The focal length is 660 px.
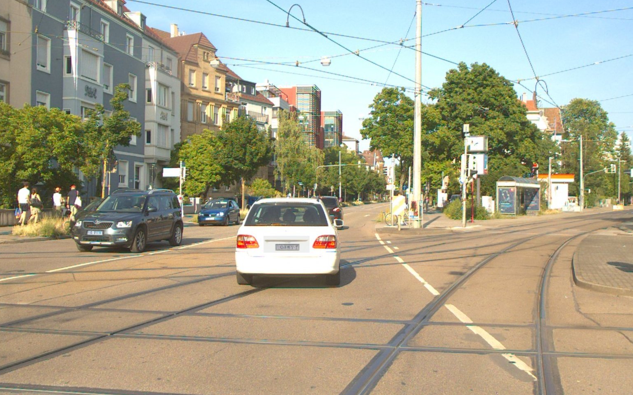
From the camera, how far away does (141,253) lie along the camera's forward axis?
59.0 feet

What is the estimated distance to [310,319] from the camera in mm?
8444

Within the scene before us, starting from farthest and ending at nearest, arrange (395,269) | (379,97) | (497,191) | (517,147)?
(517,147) → (379,97) → (497,191) → (395,269)

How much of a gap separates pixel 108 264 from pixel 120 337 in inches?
307

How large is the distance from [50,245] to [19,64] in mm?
20698

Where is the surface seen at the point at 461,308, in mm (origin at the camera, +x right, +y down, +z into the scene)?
(2081, 1519, 9575)

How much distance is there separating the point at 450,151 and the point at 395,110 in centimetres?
1043

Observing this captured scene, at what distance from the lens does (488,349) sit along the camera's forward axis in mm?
6917

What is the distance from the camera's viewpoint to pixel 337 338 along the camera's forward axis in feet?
23.7

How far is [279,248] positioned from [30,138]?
22.2m

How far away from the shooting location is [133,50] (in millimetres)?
53599

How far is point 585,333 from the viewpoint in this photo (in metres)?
7.87

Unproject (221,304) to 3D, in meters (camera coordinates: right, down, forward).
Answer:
(-1.38, 1.48, 9.62)

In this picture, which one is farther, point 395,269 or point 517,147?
point 517,147

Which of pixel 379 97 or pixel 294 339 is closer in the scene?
pixel 294 339

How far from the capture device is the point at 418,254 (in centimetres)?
1888

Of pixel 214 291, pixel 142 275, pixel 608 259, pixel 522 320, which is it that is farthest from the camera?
pixel 608 259

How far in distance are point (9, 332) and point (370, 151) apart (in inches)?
1969

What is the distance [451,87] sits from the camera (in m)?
61.4

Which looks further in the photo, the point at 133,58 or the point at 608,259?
the point at 133,58

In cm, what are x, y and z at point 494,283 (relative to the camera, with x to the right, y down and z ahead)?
(333, 154, 1252)

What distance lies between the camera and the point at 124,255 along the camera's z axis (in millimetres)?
17592

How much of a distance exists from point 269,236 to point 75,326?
12.3ft
